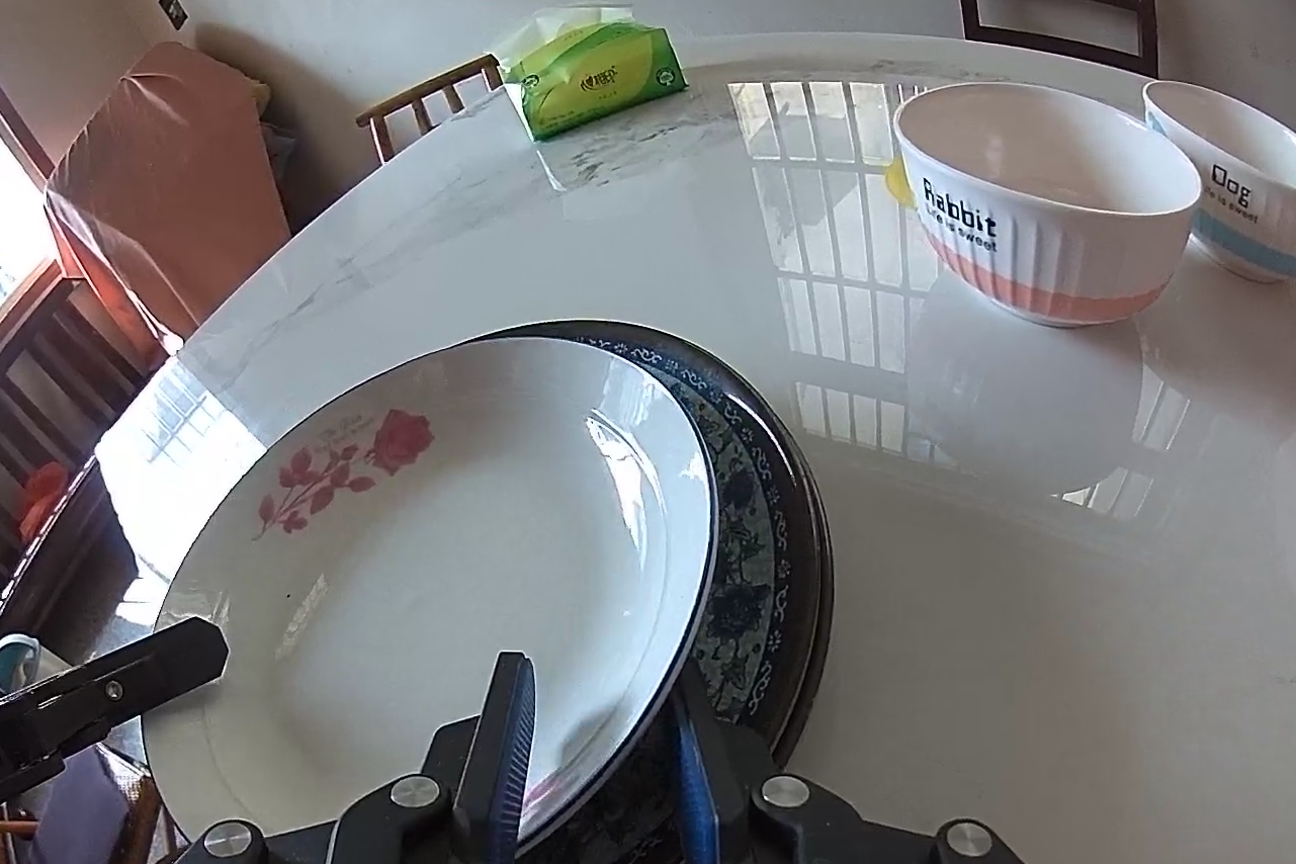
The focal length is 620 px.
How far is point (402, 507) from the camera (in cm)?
19.8
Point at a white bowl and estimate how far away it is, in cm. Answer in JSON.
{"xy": [1040, 222], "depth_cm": 12.4}
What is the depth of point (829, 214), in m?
0.246
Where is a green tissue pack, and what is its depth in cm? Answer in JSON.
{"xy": [585, 62], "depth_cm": 38.8}
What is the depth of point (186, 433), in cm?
36.6
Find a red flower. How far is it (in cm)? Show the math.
Location: (405, 436)
Edge pixels: (386, 471), (416, 415)
Apparent size = √((416 - 386)² + (471 - 415)²) = 64 px
Physical size ≈ 2.2 cm
Depth = focal length × physical size / apparent size = 620 × 2.2 / 64 = 21.3 cm
